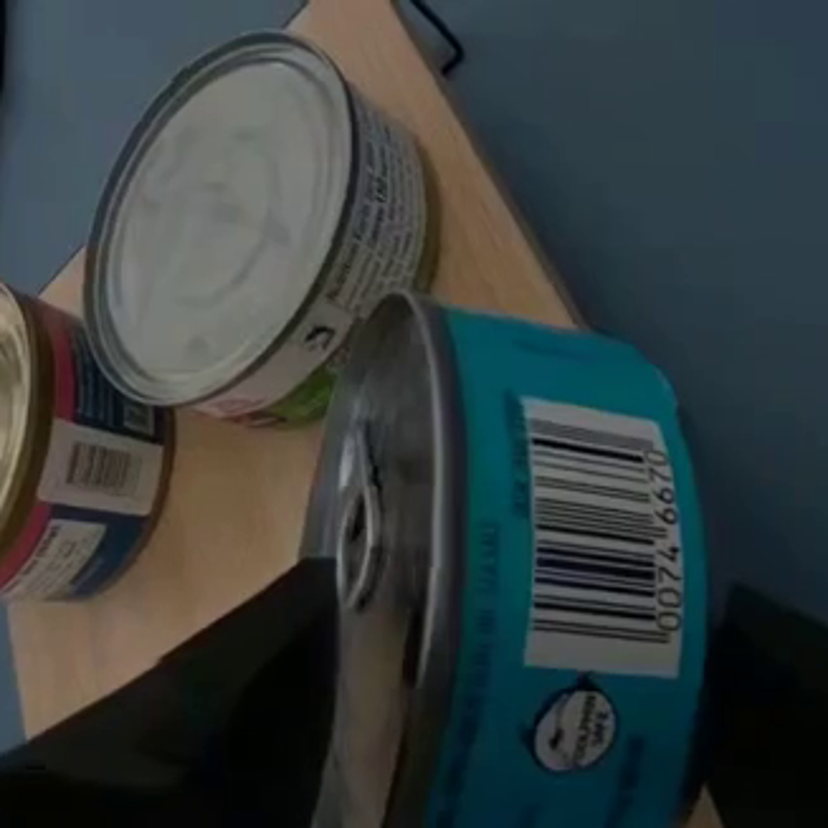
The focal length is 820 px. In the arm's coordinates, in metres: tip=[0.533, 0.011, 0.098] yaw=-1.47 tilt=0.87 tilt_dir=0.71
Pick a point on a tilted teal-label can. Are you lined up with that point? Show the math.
Tilted teal-label can: at (505, 631)
Where the gripper would land if it went straight down: (512, 607)
Gap right in the picture ≈ 0.014 m
Gap up in the picture ≈ -0.006 m
Picture right, in the arm's axes = (cos(yaw), sin(yaw)) = (cos(-1.47), sin(-1.47)) = (0.101, -0.995)
Picture up, in the arm's axes = (-sin(yaw), cos(yaw)) = (0.995, 0.101)
Move = gap right × picture right + gap up × picture up = 0.014 × (0.101, -0.995) + (-0.006) × (0.995, 0.101) = (-0.005, -0.015) m
New position = tip + move = (0.533, 0.011) + (-0.005, -0.015) = (0.528, -0.004) m
Distance to move = √((-0.005)² + (-0.015)²) = 0.016 m
Lined up (within 0.02 m)? 0.016 < 0.02, so yes
